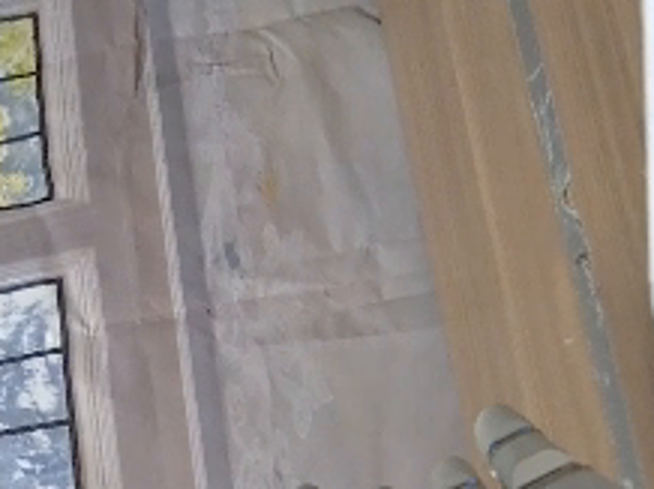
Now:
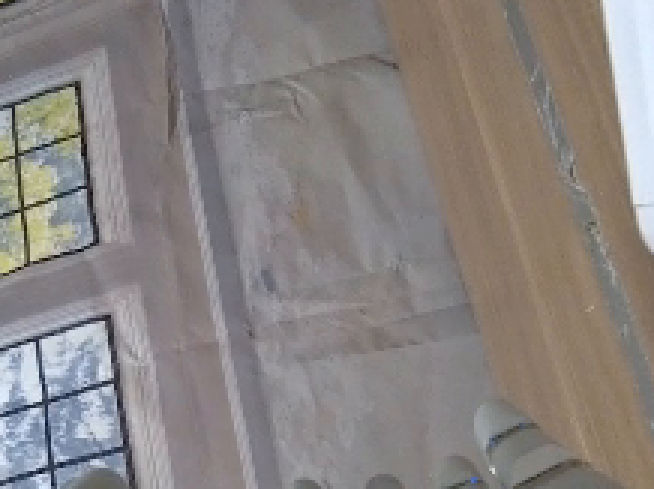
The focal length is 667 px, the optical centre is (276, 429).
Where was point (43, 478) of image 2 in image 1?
out of view
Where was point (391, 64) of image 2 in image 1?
[375, 19]
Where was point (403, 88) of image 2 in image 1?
[387, 54]
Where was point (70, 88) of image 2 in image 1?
[26, 19]
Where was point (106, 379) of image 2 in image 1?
[54, 347]
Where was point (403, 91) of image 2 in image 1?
[387, 58]
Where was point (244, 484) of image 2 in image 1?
[190, 470]
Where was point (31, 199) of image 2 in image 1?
out of view
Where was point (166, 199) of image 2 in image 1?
[123, 150]
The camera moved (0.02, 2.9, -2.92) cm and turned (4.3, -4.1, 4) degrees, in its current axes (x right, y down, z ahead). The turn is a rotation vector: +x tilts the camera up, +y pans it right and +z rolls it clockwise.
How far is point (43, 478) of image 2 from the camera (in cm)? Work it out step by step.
In image 1: out of view, so can't triangulate
Estimated depth ≈ 55.8 cm
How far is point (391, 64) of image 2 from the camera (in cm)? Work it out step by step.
In image 1: (375, 19)
Lens distortion: small, but non-square pixels can throw off triangulation
Estimated depth ≈ 58.8 cm
